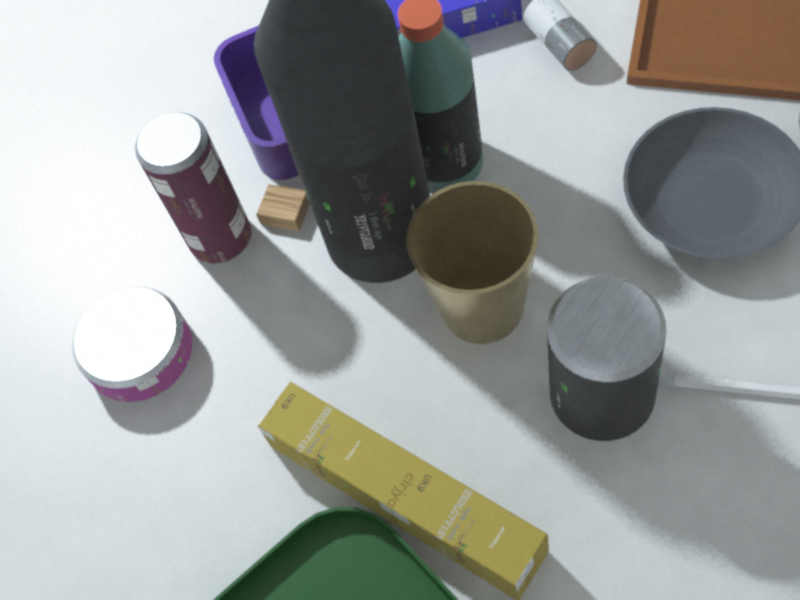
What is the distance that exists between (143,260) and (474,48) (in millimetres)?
331

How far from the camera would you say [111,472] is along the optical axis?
0.826 m

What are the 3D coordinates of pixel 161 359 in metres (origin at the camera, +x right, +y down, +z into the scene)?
(-0.174, 0.043, 0.825)

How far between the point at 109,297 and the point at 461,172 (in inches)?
11.27

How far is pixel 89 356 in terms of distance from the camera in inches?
32.85

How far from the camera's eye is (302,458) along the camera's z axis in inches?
30.77

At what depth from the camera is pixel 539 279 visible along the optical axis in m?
0.855

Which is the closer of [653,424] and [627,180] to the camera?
[653,424]

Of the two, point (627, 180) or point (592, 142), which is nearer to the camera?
point (627, 180)

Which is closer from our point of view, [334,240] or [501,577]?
[501,577]

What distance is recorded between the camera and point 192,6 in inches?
40.77

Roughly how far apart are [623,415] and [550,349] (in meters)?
0.075

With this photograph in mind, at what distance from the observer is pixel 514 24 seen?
0.975 meters

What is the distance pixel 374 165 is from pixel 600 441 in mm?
246

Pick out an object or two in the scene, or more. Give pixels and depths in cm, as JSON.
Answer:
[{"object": "battery", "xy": [560, 33], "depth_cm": 92.4}, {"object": "bowl", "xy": [714, 182], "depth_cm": 87.0}]

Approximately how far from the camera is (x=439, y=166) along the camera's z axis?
87.0 cm

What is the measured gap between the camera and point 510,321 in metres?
0.812

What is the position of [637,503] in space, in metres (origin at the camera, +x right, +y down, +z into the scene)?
(0.160, 0.137, 0.764)
